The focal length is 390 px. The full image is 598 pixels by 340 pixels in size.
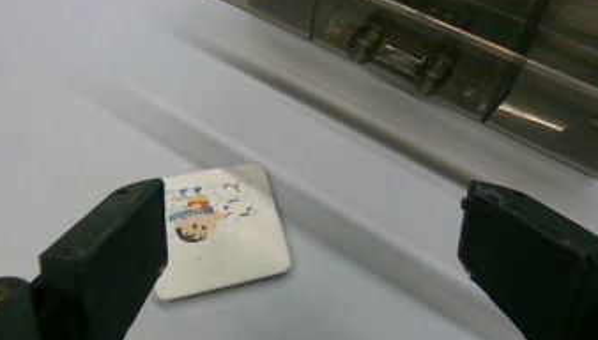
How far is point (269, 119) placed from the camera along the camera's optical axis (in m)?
0.215

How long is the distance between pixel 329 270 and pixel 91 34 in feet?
0.667

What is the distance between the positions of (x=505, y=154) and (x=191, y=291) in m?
0.184

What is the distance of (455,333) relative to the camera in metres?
0.165

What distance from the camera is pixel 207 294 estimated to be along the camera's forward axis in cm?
15.9

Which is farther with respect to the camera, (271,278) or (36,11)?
(36,11)

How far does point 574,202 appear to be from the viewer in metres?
0.211

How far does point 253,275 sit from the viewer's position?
0.163 metres

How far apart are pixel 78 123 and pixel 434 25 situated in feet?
0.578

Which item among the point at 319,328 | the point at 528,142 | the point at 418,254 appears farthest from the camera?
the point at 418,254

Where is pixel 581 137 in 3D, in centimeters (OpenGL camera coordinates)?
(8.8, 1.0, -12.5)

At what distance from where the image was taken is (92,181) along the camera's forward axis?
7.06 inches

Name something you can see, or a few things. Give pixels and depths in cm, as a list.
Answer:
- small white card (223, 232): 17.3 cm

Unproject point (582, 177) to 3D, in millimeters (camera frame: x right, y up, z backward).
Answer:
(158, -5, -222)

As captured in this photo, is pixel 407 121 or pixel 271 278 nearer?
pixel 271 278

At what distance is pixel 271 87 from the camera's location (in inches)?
9.01

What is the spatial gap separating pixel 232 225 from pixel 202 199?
0.065 feet

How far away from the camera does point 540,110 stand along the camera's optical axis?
12.5 cm
